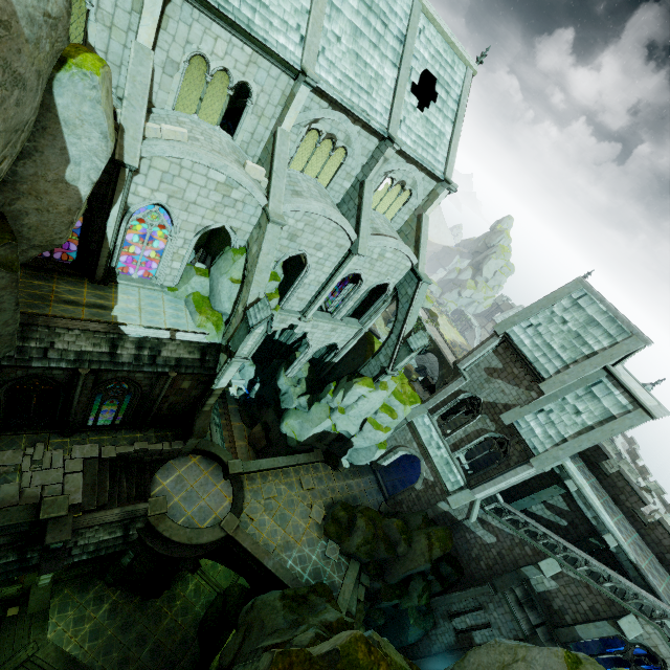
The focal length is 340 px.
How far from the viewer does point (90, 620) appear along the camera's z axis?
65.9 ft

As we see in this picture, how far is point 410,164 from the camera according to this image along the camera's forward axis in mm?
21000

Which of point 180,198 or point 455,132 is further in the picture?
point 455,132

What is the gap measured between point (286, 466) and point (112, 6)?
2516 cm

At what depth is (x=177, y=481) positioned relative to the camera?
2048 centimetres

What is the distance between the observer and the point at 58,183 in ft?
28.8

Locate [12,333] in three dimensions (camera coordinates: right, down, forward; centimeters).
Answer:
(-916, -4, 950)

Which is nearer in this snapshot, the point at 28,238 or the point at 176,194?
the point at 28,238

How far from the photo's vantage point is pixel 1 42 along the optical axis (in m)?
5.73

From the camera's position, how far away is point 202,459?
2220 cm

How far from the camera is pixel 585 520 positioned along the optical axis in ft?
70.5

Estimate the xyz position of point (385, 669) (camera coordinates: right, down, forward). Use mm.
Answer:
(1379, 9087, 9102)

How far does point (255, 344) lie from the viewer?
16.3m

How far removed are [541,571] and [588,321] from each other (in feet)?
50.6

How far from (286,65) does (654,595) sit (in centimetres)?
3307

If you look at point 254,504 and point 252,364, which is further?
point 252,364

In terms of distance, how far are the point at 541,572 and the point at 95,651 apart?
87.5ft

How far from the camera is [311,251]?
19.2 m

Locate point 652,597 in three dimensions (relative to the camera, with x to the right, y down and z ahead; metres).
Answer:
(16.24, 13.41, 17.12)

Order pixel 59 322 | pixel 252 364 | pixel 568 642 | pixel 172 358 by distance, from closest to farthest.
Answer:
pixel 59 322
pixel 172 358
pixel 568 642
pixel 252 364

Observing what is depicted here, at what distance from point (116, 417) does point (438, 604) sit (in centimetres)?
2503

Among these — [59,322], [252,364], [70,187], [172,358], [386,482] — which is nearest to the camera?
[70,187]

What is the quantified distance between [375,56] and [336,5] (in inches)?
113
